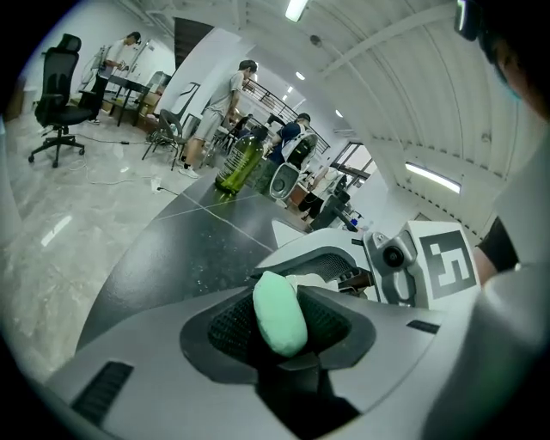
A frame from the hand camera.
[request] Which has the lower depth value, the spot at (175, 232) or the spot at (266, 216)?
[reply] the spot at (175, 232)
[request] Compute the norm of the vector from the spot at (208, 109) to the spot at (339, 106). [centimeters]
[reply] 257.1 centimetres
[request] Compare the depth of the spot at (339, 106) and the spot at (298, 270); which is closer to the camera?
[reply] the spot at (298, 270)
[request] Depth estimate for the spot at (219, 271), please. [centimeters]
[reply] 12.4 centimetres
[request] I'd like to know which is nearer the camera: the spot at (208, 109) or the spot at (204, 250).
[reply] the spot at (204, 250)
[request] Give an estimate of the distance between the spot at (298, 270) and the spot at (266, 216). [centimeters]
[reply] 20.3 centimetres
